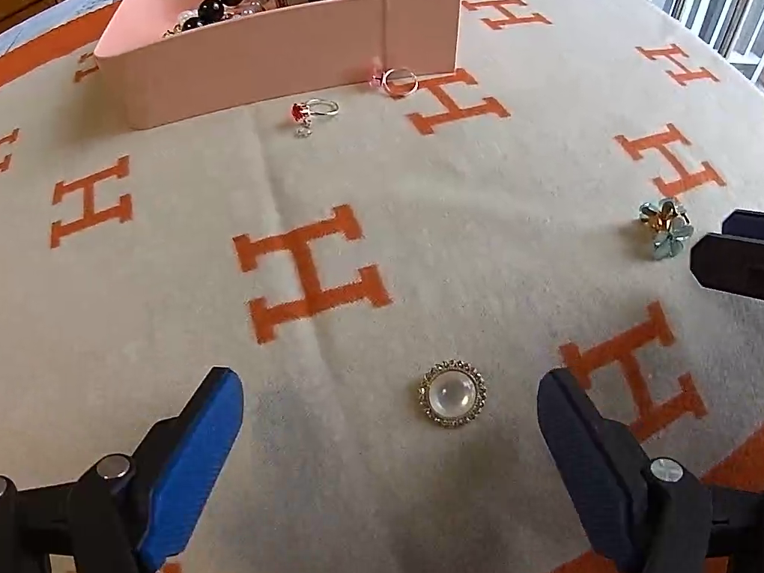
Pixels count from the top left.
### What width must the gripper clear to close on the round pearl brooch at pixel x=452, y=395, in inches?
Width-wise, the round pearl brooch at pixel x=452, y=395 comes in at 0.8 inches.

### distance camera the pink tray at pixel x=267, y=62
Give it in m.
The pink tray at pixel x=267, y=62 is at a depth of 0.194 meters.

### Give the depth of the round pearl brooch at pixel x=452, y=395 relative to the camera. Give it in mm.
The range from the camera to the round pearl brooch at pixel x=452, y=395 is 130 millimeters.

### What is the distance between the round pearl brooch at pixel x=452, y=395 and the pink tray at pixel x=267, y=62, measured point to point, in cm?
From the round pearl brooch at pixel x=452, y=395 to the pink tray at pixel x=267, y=62 it is 16.2 centimeters.

